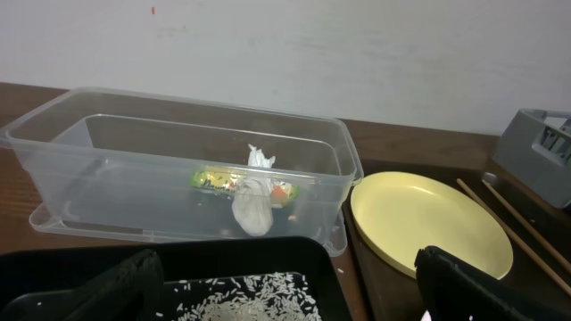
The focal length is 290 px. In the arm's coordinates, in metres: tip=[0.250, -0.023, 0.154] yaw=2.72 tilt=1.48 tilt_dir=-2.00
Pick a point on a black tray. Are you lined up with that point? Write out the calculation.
Black tray: at (40, 273)
Spot straight below the gripper: below the picture
Error right in the picture ≈ -0.174 m
Error up in the picture ≈ 0.082 m
Picture right, in the arm's axes = (cos(yaw), sin(yaw)) = (cos(2.72), sin(2.72)) = (-0.912, 0.409)
Picture up, in the arm's axes = (-sin(yaw), cos(yaw)) = (-0.409, -0.912)
Move = error right × picture right + error up × picture up = -0.174 × (-0.912, 0.409) + 0.082 × (-0.409, -0.912) = (0.125, -0.146) m
Goal = tip + move = (0.250, -0.023) + (0.125, -0.146) = (0.375, -0.169) m
Length of the move = √(0.125² + (-0.146)²) = 0.192 m
Lined up (within 0.02 m)? 0.192 ≥ 0.02, so no
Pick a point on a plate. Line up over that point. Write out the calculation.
Plate: at (415, 214)
Spot straight below the gripper: below the picture
Error right in the picture ≈ 0.192 m
Error up in the picture ≈ 0.222 m
Picture right, in the arm's axes = (cos(yaw), sin(yaw)) = (cos(2.72), sin(2.72)) = (-0.912, 0.409)
Picture up, in the arm's axes = (-sin(yaw), cos(yaw)) = (-0.409, -0.912)
Move = error right × picture right + error up × picture up = 0.192 × (-0.912, 0.409) + 0.222 × (-0.409, -0.912) = (-0.266, -0.124) m
Goal = tip + move = (0.250, -0.023) + (-0.266, -0.124) = (-0.016, -0.147) m
Length of the move = √((-0.266)² + (-0.124)²) = 0.293 m
Lined up to begin with (within 0.02 m)? 0.293 ≥ 0.02, so no
